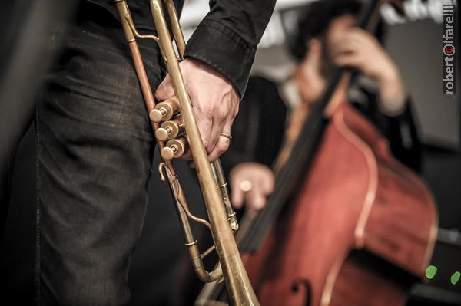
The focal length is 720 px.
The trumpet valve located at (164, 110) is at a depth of 0.828 m.
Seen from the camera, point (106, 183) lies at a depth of 0.824 m.
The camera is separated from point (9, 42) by 0.628 m.
